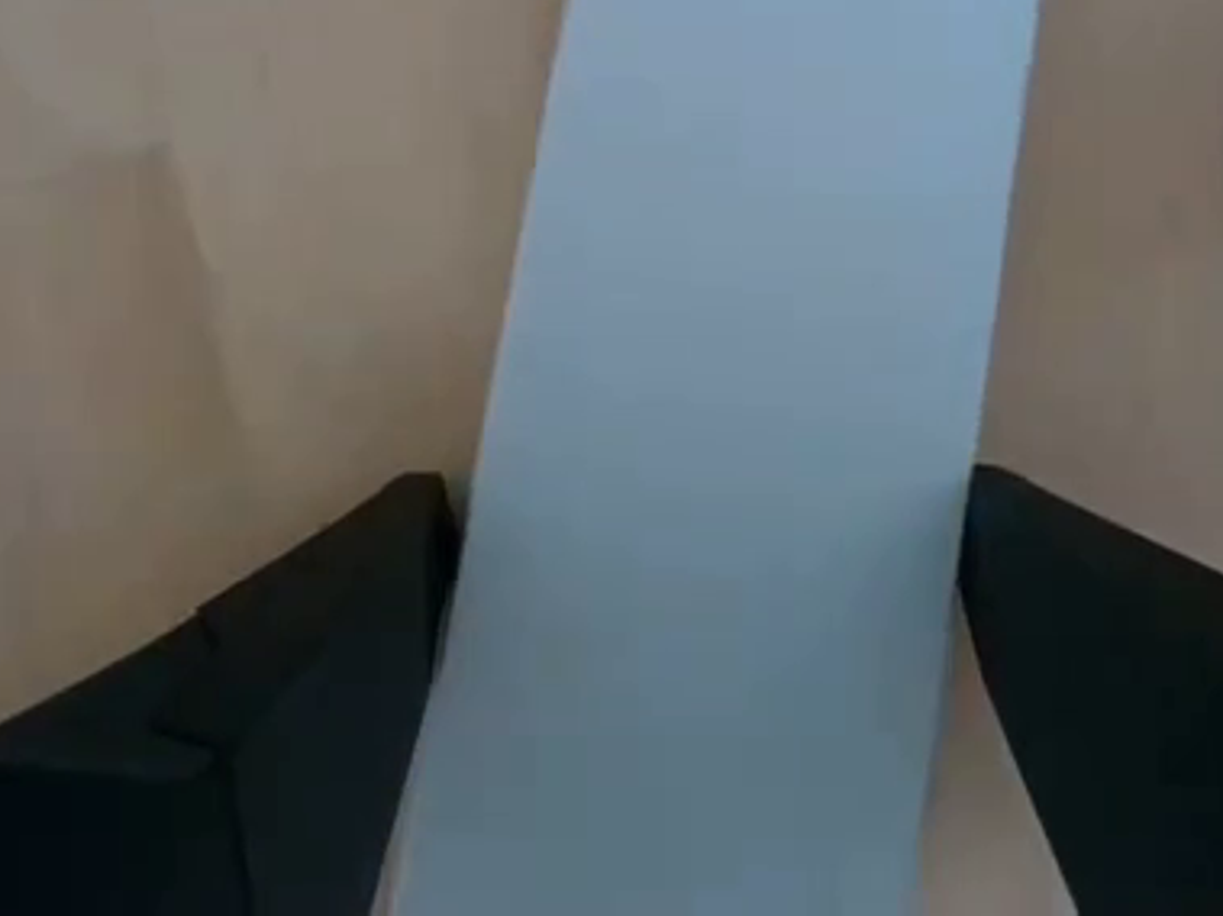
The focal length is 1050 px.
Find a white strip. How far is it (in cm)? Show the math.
Location: (685, 727)
Edge pixels: (509, 305), (986, 370)
Apparent span = √((986 − 509)² + (370 − 305)²) = 481 px
Actual span ≈ 4.9 cm
Distance from the camera = focal length × actual span / apparent span = 1050 × 4.9 / 481 = 10.7 cm
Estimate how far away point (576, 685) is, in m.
0.102
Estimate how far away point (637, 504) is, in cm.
10.4
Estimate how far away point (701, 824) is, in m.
0.102
